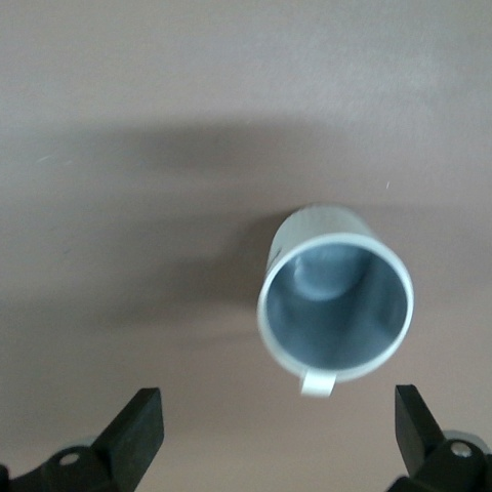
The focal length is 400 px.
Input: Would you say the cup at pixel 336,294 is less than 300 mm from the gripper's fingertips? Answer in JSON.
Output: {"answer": true}
